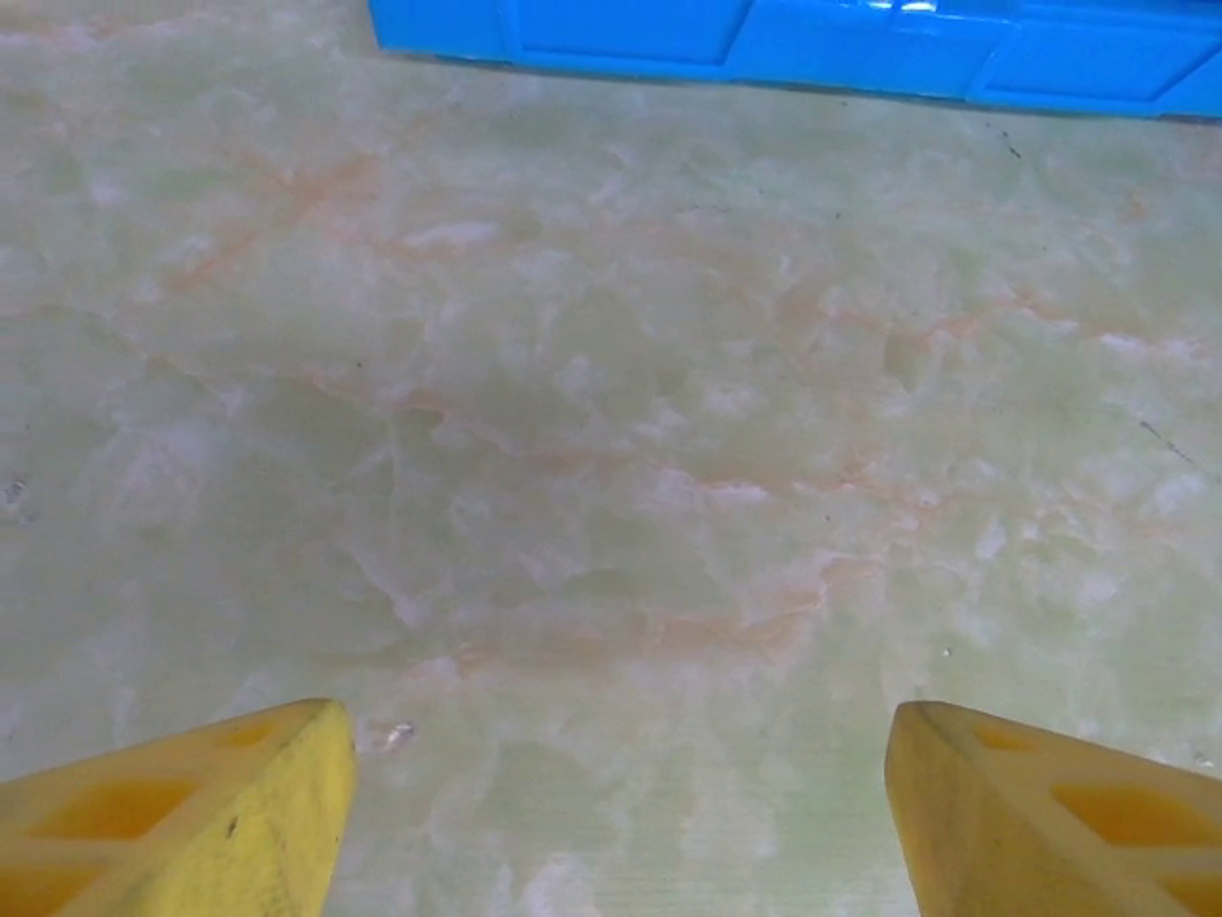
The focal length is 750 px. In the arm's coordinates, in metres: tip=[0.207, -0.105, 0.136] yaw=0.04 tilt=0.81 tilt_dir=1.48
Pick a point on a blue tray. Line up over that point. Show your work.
Blue tray: at (1142, 58)
Where the gripper would land: (557, 686)
Offset right in the picture ≈ 0.177 m
Offset up in the picture ≈ 0.197 m
Picture right, in the arm's axes = (cos(yaw), sin(yaw)) = (cos(0.04), sin(0.04)) = (0.999, 0.040)
Picture up, in the arm's axes = (-sin(yaw), cos(yaw)) = (-0.040, 0.999)
Move = offset right × picture right + offset up × picture up = 0.177 × (0.999, 0.040) + 0.197 × (-0.040, 0.999) = (0.169, 0.204) m
Target = tip + move = (0.207, -0.105) + (0.169, 0.204) = (0.376, 0.099) m
Distance to move = √(0.169² + 0.204²) = 0.265 m
Already lined up (within 0.02 m)? 0.265 ≥ 0.02, so no
